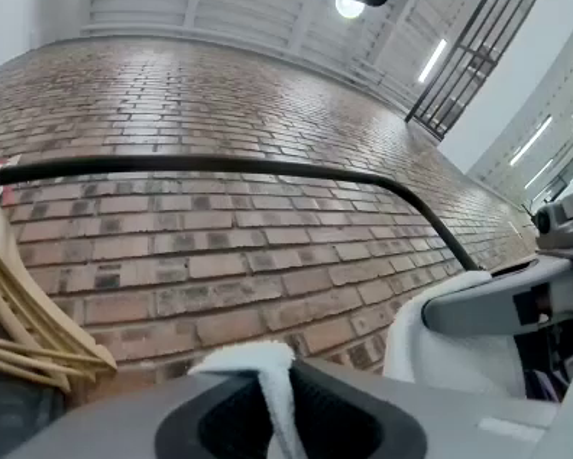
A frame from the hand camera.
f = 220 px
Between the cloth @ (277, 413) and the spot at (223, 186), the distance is 22.1 in.
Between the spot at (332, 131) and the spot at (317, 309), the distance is 45.7 in.
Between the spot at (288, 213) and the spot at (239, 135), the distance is 17.2 in.
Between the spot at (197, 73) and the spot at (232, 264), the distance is 60.2 in.
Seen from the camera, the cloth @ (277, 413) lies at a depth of 3.3 in.
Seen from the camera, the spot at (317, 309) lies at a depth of 16.6 in.
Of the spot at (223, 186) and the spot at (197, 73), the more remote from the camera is the spot at (197, 73).
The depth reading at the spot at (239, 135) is 32.1 in.
